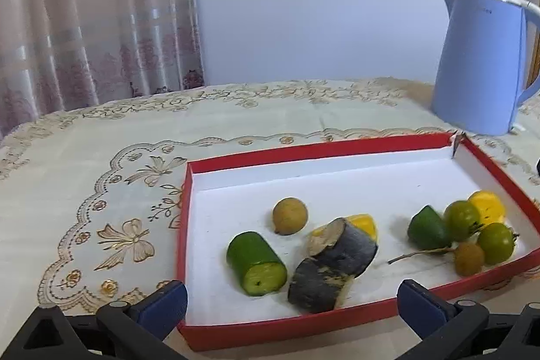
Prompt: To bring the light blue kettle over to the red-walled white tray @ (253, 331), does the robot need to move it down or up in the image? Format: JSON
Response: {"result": "down"}

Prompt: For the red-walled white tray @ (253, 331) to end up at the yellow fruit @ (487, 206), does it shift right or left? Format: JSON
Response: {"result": "right"}

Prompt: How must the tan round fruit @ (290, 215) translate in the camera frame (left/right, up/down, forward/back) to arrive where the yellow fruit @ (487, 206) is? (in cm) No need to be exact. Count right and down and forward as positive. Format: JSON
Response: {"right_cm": 19, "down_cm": -1, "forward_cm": 1}

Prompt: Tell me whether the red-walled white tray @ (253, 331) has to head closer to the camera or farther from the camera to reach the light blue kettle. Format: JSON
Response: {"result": "farther"}

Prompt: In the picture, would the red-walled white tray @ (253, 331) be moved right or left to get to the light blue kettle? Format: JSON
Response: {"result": "right"}

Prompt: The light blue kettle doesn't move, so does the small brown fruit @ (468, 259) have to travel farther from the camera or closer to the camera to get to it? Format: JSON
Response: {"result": "farther"}

